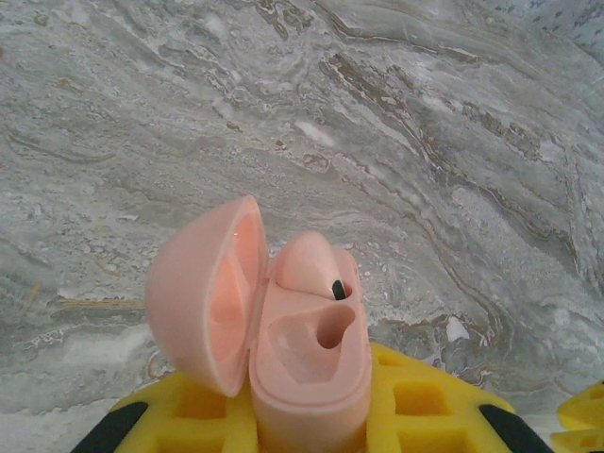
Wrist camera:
Which has more distance from the camera: point (214, 102) or point (338, 348)? point (214, 102)
Which of point (468, 85) and the pale pink charging case seen at (306, 368) is at the front, depth-wise? the pale pink charging case seen at (306, 368)
How far away does point (350, 407) sit from the point where this was shot? 54 mm
Does point (577, 178) lie beyond 230 mm of the camera? yes
